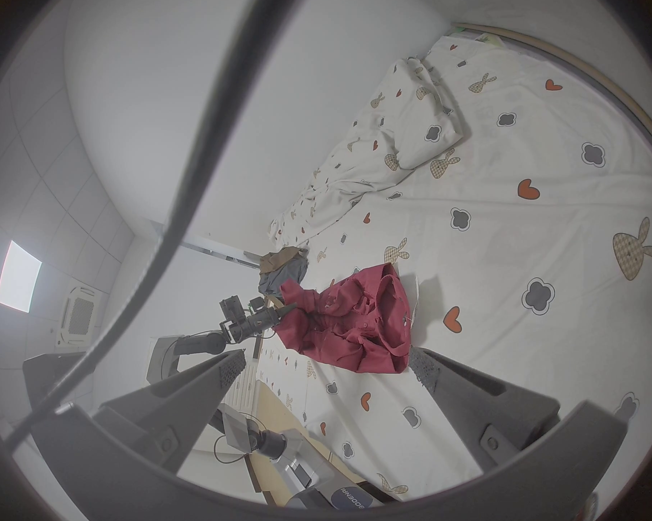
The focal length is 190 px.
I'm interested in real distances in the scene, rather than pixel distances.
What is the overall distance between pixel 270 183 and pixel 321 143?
0.562 m

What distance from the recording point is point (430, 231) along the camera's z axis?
368 millimetres

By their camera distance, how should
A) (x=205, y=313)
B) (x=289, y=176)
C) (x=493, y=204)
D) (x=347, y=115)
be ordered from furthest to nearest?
(x=205, y=313), (x=289, y=176), (x=347, y=115), (x=493, y=204)

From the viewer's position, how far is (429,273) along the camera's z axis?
1.124 ft

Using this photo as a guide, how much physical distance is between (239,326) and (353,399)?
0.357m

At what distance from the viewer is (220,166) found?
1.248 meters

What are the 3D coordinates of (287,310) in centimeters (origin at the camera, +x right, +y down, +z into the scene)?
(-12.1, 15.7, 56.7)

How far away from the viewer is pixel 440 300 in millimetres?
304

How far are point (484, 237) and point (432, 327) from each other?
0.182m

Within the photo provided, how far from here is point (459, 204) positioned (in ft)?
1.023

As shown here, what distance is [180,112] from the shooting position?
800 mm

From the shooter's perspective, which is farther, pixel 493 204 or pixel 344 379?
pixel 344 379

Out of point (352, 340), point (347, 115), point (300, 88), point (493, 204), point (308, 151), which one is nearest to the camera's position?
point (493, 204)

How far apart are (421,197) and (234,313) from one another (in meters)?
0.581

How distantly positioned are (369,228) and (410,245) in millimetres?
196

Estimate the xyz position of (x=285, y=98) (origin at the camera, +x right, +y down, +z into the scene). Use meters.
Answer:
(-0.222, -0.875, 0.808)

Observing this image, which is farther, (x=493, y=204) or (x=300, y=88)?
(x=300, y=88)

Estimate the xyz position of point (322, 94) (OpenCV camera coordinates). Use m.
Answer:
(-0.022, -0.863, 0.774)

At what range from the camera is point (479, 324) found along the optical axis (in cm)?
22.6

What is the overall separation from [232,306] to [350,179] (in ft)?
1.902

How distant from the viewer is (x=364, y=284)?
493mm

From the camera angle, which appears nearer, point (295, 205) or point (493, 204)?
point (493, 204)

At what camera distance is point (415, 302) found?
13.88 inches
